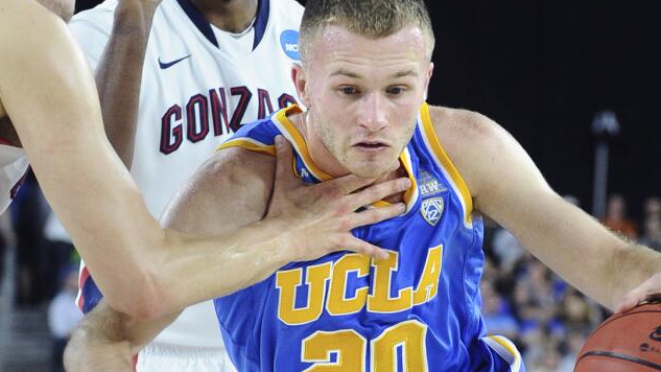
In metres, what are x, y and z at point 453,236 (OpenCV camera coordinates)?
(0.33, 0.13, 3.58)

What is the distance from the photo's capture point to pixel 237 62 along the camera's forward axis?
14.8 ft

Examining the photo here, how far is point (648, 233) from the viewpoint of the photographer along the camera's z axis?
450 inches

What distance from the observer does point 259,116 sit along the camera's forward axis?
4450 mm

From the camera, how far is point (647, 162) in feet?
43.3

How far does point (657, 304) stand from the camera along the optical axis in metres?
3.24

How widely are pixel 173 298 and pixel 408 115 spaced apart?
2.56 ft

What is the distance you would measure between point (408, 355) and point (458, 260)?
0.29 meters

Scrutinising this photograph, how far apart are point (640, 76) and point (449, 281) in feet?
32.7

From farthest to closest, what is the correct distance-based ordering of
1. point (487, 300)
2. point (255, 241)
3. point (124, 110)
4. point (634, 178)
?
1. point (634, 178)
2. point (487, 300)
3. point (124, 110)
4. point (255, 241)

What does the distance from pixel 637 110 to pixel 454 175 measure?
9.90 m

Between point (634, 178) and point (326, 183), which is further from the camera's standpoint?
point (634, 178)

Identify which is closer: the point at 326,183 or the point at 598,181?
the point at 326,183

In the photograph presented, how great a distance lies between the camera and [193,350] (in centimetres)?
438

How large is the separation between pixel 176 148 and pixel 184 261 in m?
1.31

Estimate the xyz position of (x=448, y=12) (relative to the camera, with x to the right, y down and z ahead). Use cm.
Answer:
(102, -150, 1167)

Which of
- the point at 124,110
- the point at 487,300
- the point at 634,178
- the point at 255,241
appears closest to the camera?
the point at 255,241

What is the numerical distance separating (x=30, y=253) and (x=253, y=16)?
23.8ft

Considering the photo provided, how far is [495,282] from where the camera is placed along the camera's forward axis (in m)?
11.2

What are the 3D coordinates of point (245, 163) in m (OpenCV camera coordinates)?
(-0.22, -0.06, 3.58)

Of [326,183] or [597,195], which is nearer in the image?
[326,183]

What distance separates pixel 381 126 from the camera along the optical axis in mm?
3354

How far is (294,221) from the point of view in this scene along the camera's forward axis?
3375 millimetres
